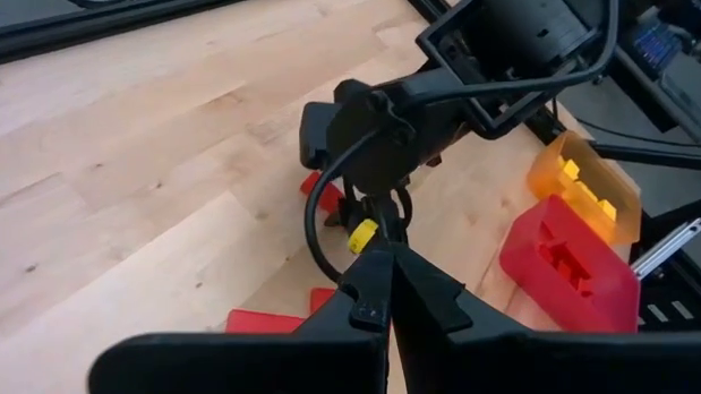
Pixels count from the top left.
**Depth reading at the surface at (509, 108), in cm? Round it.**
approximately 23 cm

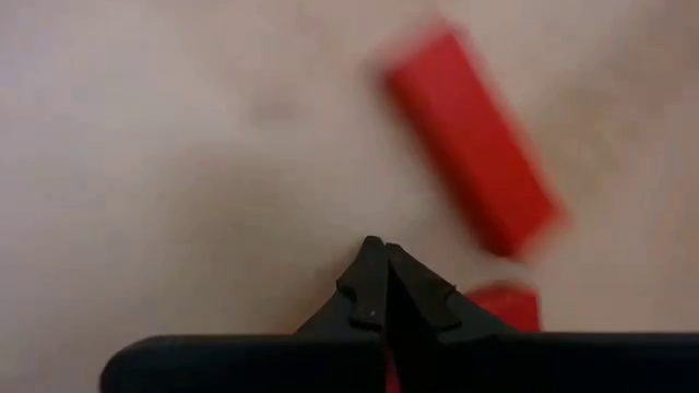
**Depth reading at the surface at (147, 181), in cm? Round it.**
approximately 8 cm

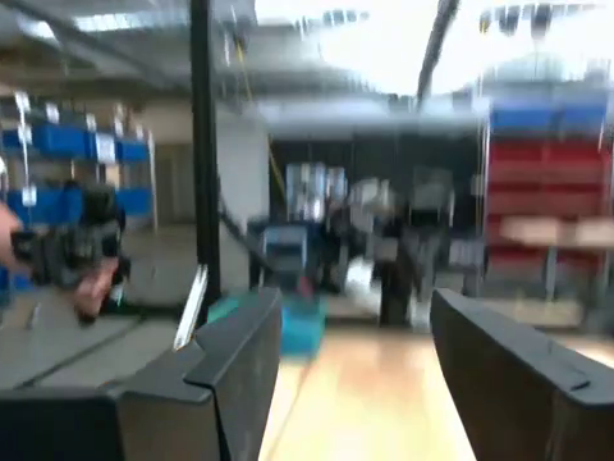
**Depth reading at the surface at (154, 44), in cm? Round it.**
approximately 418 cm

